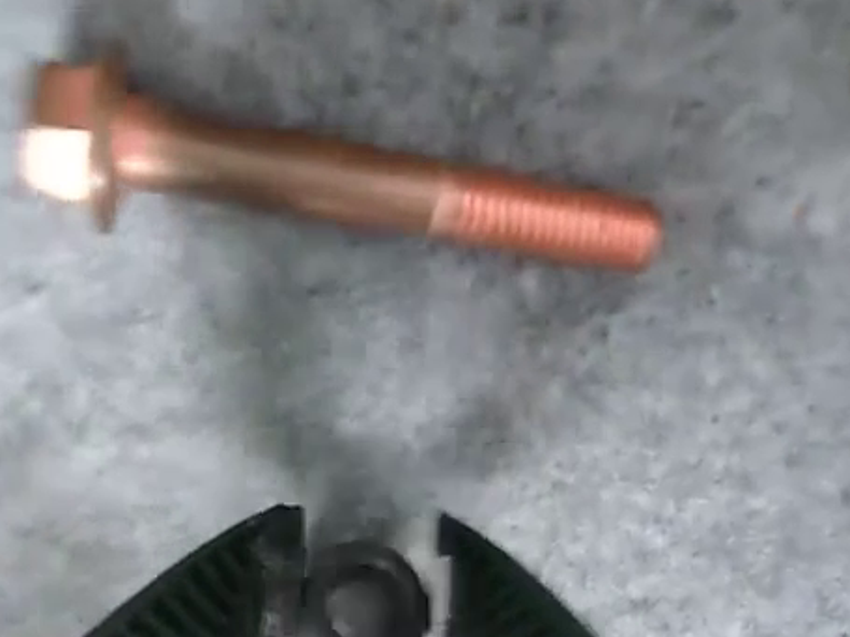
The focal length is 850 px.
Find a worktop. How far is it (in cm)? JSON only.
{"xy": [815, 510], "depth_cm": 13.7}
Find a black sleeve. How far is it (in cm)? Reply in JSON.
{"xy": [368, 606], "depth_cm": 11.3}
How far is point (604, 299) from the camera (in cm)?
11.5
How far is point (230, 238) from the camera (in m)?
0.108
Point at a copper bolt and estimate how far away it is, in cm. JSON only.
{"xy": [329, 170], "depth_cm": 9.6}
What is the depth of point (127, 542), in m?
0.132
